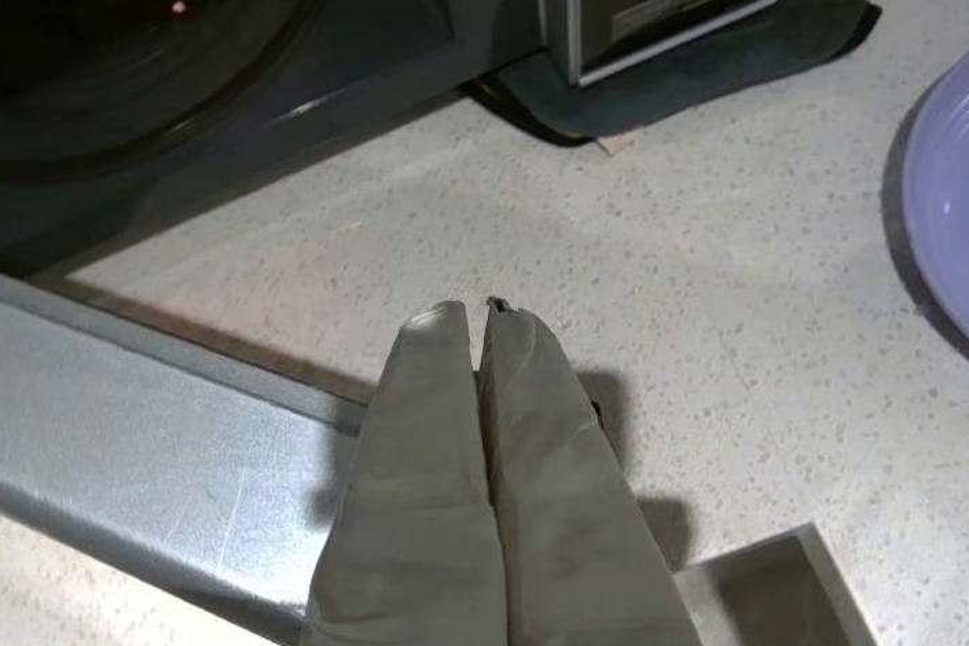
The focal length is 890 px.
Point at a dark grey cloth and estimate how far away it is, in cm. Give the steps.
Position in the image: (793, 37)
Opposite edges: (501, 115), (875, 6)
Apparent span = √((875 - 501)² + (115 - 6)²) = 390 px
Physical span ≈ 18.2 cm
Depth = focal length × physical span / apparent span = 890 × 18.2 / 390 = 41.5 cm
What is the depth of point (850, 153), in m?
0.412
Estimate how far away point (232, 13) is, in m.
0.437
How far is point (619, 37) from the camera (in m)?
0.392
